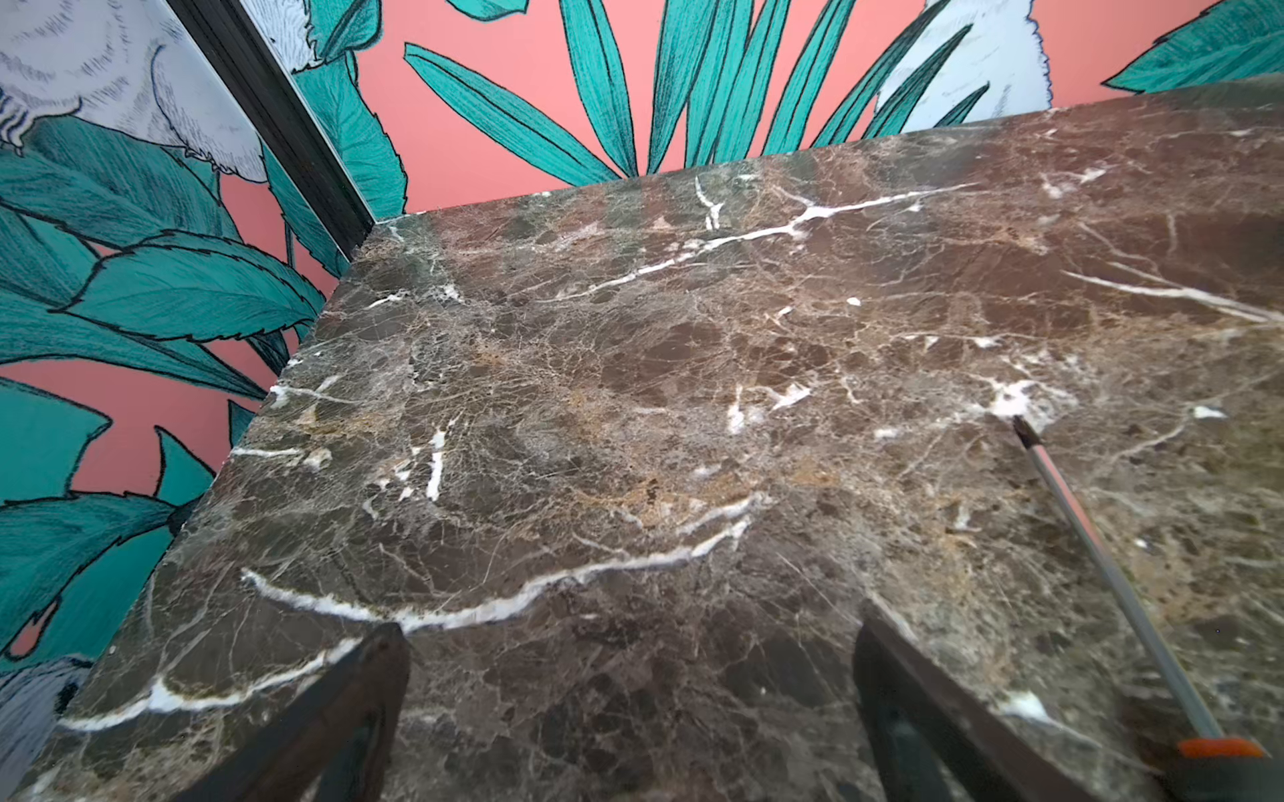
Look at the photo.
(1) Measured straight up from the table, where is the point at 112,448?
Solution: 1.8 cm
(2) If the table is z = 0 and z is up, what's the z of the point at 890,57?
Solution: 3.5 cm
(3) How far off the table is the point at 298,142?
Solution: 6.3 cm
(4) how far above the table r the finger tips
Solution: 7.3 cm
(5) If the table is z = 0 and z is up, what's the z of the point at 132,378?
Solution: 3.2 cm
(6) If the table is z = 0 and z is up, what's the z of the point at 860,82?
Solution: 2.2 cm
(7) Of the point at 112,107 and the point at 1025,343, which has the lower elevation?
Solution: the point at 1025,343
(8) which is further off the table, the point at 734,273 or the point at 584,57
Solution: the point at 584,57
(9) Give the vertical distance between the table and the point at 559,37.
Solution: 8.8 cm
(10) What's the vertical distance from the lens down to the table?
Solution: 17.6 cm
